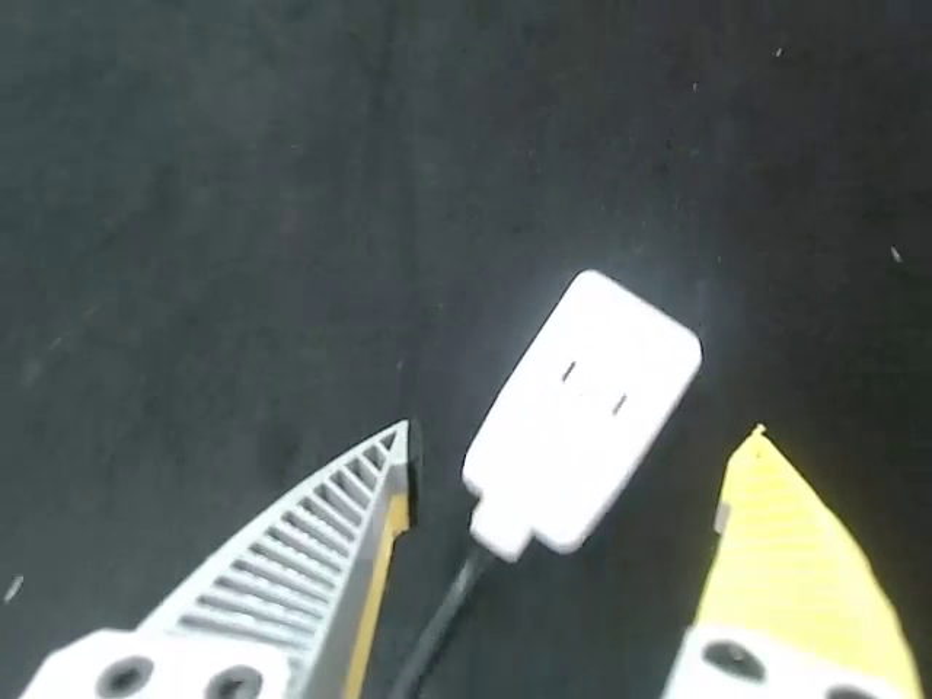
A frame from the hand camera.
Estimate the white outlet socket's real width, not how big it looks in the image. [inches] The white outlet socket: about 1.2 inches.
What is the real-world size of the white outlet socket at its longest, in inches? 2.4 inches, roughly.
